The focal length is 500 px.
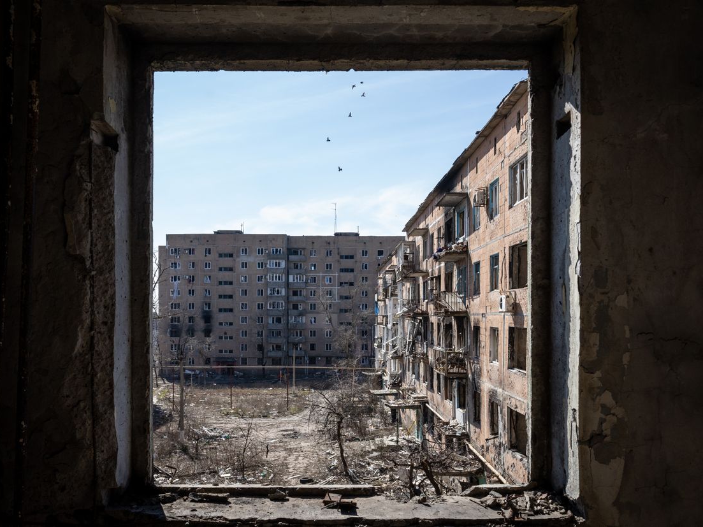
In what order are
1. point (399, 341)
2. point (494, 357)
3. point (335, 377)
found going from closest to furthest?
point (494, 357) → point (399, 341) → point (335, 377)

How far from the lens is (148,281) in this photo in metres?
2.65

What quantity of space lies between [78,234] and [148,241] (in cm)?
44

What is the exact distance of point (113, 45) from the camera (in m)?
2.44

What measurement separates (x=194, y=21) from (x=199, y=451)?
20465 mm

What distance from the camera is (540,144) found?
2.72m

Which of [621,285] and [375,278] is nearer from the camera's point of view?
[621,285]

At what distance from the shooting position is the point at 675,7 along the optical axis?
2386 millimetres

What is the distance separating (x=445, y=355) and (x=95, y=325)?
713 inches

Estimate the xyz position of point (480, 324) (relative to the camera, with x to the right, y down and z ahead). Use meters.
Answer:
(4.40, 2.06, 17.22)

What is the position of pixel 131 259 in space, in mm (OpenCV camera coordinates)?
(-1160, -20, 2650)

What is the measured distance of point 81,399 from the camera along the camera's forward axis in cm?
227

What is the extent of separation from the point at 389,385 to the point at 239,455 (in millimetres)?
14234

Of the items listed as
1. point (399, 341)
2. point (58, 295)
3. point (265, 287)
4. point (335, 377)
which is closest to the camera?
point (58, 295)

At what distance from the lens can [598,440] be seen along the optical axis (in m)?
2.29

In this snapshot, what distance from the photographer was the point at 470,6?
2352 millimetres

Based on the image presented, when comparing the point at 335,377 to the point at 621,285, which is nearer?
the point at 621,285

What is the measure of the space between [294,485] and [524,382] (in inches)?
455

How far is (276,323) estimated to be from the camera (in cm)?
5186

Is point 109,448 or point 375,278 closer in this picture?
point 109,448

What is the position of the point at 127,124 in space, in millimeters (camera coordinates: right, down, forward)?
(-1179, -732, 2648)

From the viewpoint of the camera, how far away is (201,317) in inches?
2038

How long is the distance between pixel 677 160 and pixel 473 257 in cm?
1600
